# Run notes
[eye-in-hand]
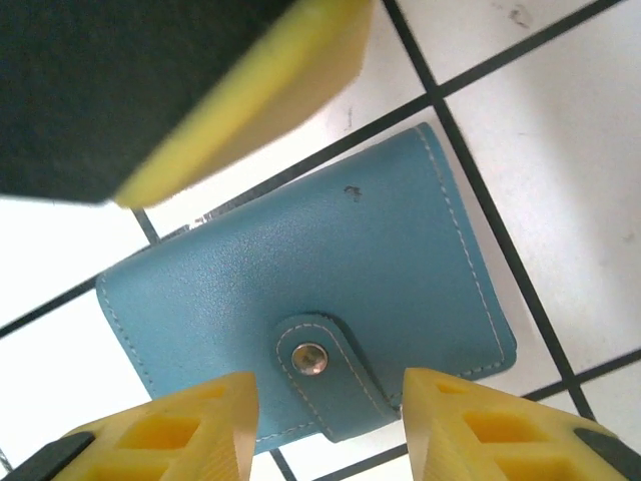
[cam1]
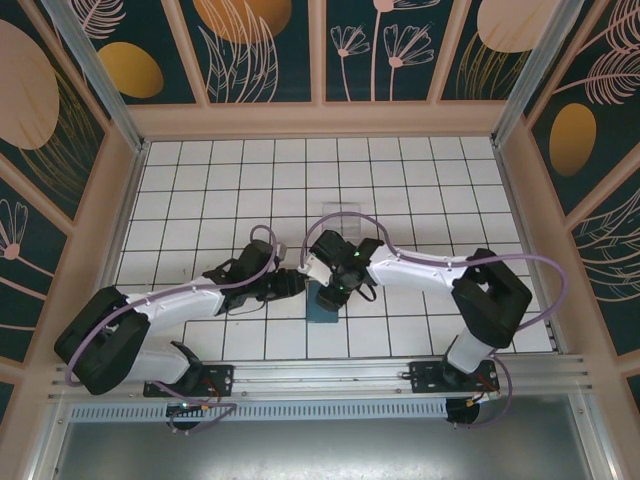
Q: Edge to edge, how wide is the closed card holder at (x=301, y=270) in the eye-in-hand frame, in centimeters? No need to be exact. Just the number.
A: 11
